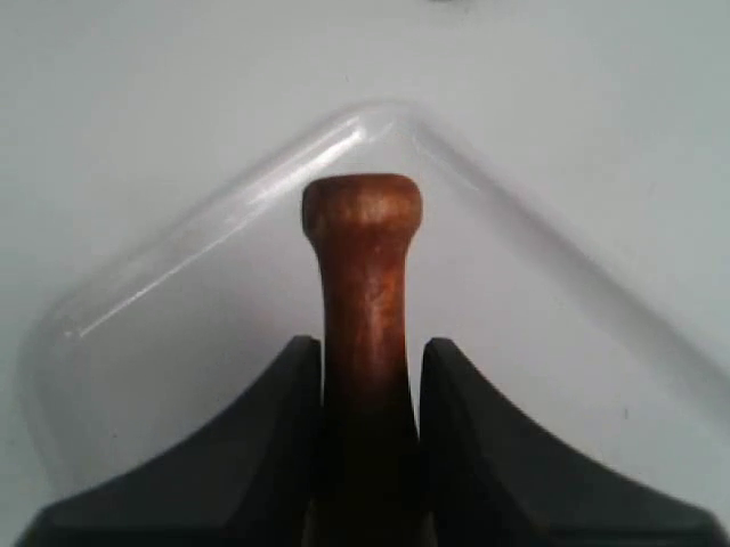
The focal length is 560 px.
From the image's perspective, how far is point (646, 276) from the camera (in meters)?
0.205

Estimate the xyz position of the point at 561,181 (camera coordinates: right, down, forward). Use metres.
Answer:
(0.081, -0.028, 0.232)

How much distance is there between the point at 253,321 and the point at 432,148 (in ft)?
0.356

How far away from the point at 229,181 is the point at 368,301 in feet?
0.571

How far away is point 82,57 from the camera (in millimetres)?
325

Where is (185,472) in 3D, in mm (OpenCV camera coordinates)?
(-21, 26, 66)

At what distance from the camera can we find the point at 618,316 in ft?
0.653

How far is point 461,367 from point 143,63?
0.284 m

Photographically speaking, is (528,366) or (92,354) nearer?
(528,366)

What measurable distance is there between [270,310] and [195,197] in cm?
7.3

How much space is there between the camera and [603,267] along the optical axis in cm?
20.9

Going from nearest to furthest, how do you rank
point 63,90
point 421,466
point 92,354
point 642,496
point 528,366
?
point 642,496 < point 421,466 < point 528,366 < point 92,354 < point 63,90

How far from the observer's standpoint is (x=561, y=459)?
0.071 metres

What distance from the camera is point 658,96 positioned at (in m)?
0.246

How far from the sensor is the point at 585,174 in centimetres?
23.1

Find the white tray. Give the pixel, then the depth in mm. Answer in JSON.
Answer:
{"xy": [172, 331], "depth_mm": 224}

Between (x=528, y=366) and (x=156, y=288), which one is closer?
(x=528, y=366)

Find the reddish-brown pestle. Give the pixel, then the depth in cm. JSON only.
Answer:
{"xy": [364, 285], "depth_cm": 10.3}

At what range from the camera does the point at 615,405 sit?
0.185 m
